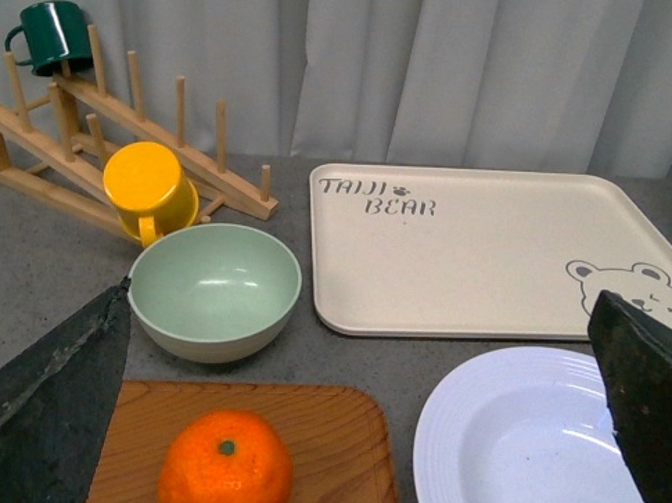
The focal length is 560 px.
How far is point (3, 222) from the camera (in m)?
0.580
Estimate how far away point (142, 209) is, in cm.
46.1
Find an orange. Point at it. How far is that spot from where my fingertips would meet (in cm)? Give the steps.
Where the fingertips would meet: at (360, 307), depth ≈ 10.2 cm
Orange: at (225, 470), depth ≈ 28.5 cm
Ahead = object depth - fingertip depth = 28.5 - 10.2 = 18.3 cm
Right of the fingertips ≈ -5.1 cm
Down from the fingertips ≈ 11.8 cm
Straight-line distance = √(ahead² + right² + down²) = √(18.3² + (-5.1)² + 11.8²) = 22.4 cm
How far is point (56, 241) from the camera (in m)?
0.556
